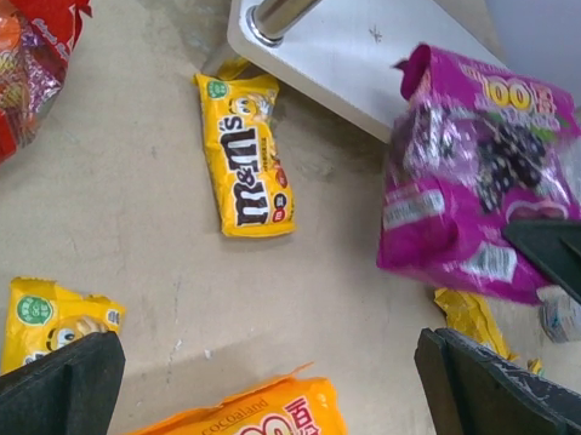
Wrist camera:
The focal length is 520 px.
If the glossy purple grape-candy pouch is pushed straight away from the yellow packet at (248, 175), which way does the glossy purple grape-candy pouch slide in the image, left or right?
right
To group a napkin with the glossy purple grape-candy pouch, which side of the photo, left or right, should it be placed on?
right
Turn the image upside down: which of the green round badge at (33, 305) or the yellow packet at (248, 175) would now appear lower?
the yellow packet
If you cut the photo vertically between the yellow packet at (248, 175) and the green round badge, would the green round badge be on the left-hand piece?
yes
Does the green round badge fail to be nearer the camera than the yellow packet at (248, 175)?
no
